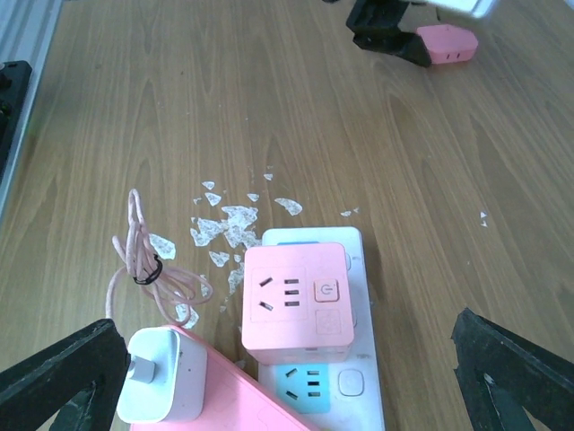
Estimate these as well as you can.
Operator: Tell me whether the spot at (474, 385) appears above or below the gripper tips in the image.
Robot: Below.
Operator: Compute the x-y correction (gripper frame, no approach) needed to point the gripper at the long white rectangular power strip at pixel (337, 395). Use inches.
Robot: 1.2 inches to the right / 5.0 inches down.
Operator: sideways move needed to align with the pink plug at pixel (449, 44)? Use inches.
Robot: 7.5 inches to the right.
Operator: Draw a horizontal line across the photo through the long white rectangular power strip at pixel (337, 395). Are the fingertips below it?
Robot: No.
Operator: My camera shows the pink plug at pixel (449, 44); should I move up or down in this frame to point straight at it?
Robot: Up.
